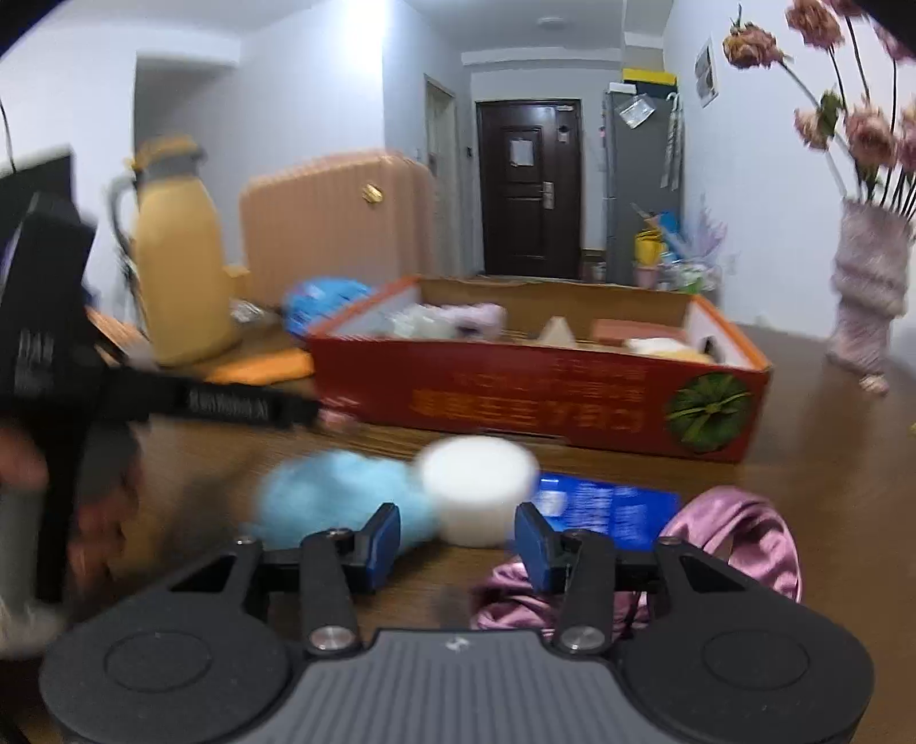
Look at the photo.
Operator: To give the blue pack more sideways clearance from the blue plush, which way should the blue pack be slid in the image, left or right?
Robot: Right.
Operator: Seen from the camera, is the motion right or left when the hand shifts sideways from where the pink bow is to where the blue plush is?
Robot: Left.
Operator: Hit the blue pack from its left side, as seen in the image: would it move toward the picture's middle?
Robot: No.
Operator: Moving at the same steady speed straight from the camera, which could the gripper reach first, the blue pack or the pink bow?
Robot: The pink bow.
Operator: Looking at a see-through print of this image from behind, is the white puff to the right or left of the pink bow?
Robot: Right.
